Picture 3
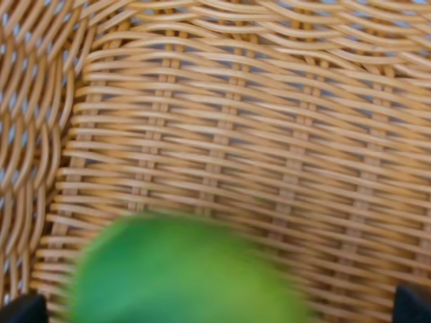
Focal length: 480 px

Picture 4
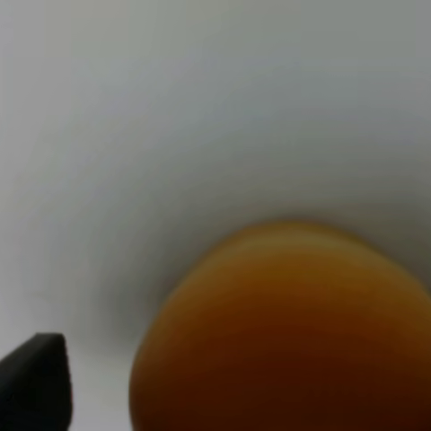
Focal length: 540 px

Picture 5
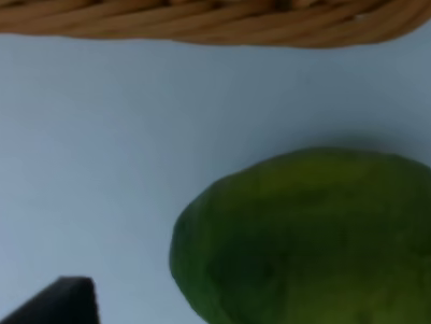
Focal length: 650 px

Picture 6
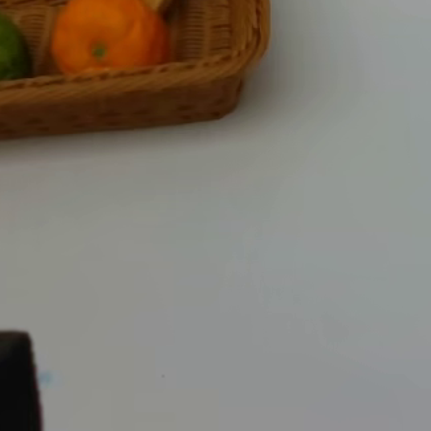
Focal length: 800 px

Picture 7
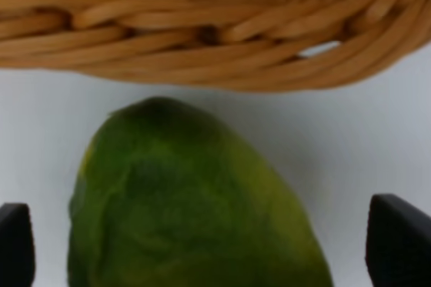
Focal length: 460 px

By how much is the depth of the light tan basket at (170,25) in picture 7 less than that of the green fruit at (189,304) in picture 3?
2.6 cm

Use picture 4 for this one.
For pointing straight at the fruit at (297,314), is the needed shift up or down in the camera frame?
Up

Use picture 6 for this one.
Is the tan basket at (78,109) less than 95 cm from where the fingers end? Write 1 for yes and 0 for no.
1

